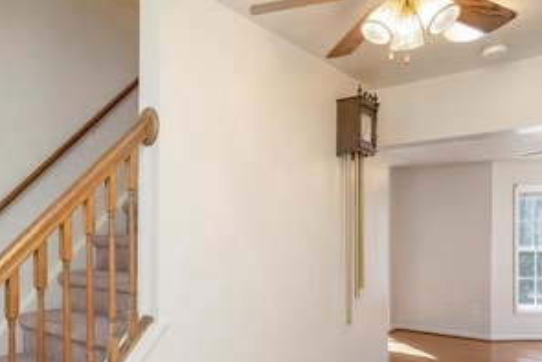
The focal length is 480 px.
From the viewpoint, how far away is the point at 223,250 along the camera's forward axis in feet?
7.17

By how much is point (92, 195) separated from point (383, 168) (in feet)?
8.38

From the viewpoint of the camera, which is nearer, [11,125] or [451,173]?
[11,125]

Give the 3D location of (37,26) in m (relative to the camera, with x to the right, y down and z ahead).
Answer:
(-1.37, -0.90, 2.79)

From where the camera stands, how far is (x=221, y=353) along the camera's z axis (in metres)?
2.10

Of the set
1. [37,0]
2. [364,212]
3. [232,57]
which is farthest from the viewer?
[364,212]

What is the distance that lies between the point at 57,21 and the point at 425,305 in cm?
693

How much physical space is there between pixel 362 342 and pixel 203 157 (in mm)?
1938

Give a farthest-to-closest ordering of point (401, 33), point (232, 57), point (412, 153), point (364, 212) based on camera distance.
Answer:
point (412, 153)
point (364, 212)
point (232, 57)
point (401, 33)

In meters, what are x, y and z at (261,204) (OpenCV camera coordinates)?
(-0.07, 0.13, 2.47)

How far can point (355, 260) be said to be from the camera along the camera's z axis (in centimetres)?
328

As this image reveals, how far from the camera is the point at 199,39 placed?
2.19 m

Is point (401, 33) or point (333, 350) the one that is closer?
point (401, 33)

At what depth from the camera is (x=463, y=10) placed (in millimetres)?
1817

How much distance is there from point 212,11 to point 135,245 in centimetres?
110

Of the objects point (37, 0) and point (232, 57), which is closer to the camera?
point (232, 57)

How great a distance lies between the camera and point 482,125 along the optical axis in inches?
131

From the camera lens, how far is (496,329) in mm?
7443

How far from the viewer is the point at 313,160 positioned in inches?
116

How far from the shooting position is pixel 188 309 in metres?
1.95

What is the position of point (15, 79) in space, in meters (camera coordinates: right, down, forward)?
(-1.44, -0.57, 2.61)

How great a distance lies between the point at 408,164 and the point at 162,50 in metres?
6.69

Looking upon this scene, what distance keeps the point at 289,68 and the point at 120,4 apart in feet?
4.56
